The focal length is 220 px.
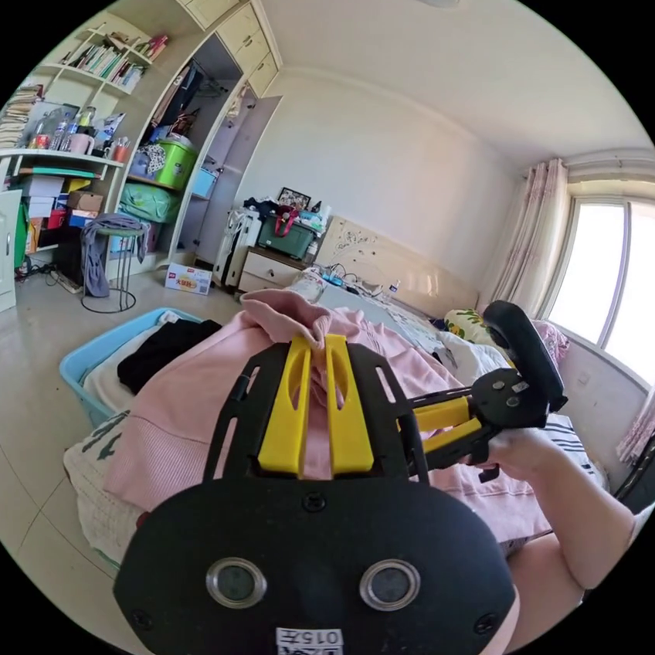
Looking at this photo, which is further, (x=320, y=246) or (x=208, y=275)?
(x=320, y=246)

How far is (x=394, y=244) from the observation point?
2.28 meters

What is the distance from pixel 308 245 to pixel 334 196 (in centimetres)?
65.5

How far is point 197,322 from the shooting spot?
0.78m

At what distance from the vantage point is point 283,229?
76.74 inches

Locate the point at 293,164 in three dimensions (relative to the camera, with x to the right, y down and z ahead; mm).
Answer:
(-367, -1819, 2014)

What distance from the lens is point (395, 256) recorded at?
7.618 ft

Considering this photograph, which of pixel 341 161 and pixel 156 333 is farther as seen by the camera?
pixel 341 161

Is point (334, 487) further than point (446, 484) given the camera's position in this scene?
No

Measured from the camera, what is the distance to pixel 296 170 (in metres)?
2.04

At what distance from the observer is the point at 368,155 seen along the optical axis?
1.97m

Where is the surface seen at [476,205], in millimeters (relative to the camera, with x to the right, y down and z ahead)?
(1885, -1520, 2100)

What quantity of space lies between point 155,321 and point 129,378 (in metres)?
0.40

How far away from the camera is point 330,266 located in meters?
1.99

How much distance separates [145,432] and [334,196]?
100.06 inches

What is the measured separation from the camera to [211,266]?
93.75 inches

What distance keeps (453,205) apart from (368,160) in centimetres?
112.0

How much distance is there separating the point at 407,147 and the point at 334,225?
52.59 inches

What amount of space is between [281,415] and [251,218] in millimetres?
2141

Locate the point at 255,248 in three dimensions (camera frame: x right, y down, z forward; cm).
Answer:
(-68.7, -76.1, 193.1)

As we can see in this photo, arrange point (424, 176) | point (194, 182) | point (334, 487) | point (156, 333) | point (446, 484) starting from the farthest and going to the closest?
point (424, 176)
point (194, 182)
point (156, 333)
point (446, 484)
point (334, 487)

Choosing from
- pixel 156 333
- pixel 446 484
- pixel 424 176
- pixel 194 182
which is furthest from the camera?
pixel 424 176

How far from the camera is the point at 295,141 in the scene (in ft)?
6.25
